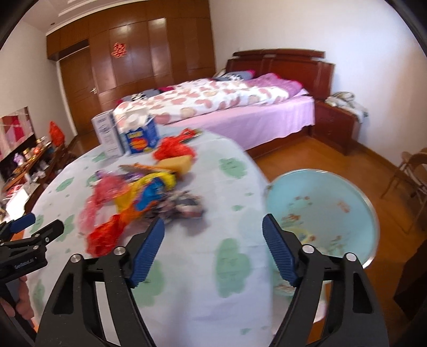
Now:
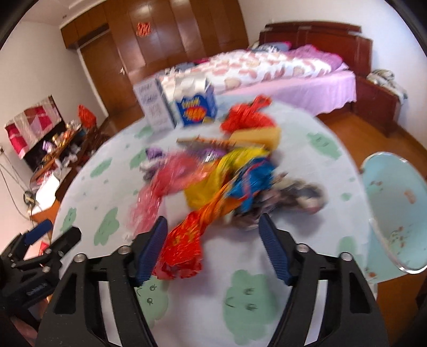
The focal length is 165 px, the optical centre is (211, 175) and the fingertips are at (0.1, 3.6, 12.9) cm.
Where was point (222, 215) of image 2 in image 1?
[135, 218]
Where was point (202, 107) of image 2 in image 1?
[144, 139]
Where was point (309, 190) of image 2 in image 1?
[189, 200]
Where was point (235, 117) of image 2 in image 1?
[163, 148]
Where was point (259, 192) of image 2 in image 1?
[154, 201]
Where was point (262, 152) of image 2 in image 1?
[165, 175]
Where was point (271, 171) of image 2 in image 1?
[165, 187]
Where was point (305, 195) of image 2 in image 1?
[183, 203]
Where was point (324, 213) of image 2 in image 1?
[213, 220]
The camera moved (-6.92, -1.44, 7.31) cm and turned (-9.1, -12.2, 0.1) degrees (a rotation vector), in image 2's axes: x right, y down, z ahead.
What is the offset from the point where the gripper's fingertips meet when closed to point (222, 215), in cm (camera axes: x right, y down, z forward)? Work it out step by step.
In image 1: (135, 218)
Lens distortion: too large to triangulate
Estimated depth ≈ 14.9 cm
Right of the camera = (x - centre x) × depth / focal length = (222 - 211) × 14.9 / 165 = 1.0 cm
Down from the camera = (y - centre y) × depth / focal length = (215 - 175) × 14.9 / 165 = 3.6 cm
From the fingertips = (right, down, depth) - fingertips = (1.0, 3.6, 14.9) - (0.1, 3.6, 12.9) = (0.9, 0.0, 2.0) cm
Would the fingertips close on that exact spot? no
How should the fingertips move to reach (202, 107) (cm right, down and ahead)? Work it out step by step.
In image 1: (144, 139)
Lens distortion: too large to triangulate
Estimated depth ≈ 32.6 cm
Right of the camera ≈ -1.9 cm
Down from the camera ≈ -14.1 cm
From the fingertips = (right, down, depth) - fingertips = (-1.9, -14.1, 32.6) - (0.1, 3.6, 12.9) = (-2.0, -17.7, 19.7) cm
Would the fingertips close on that exact spot? no
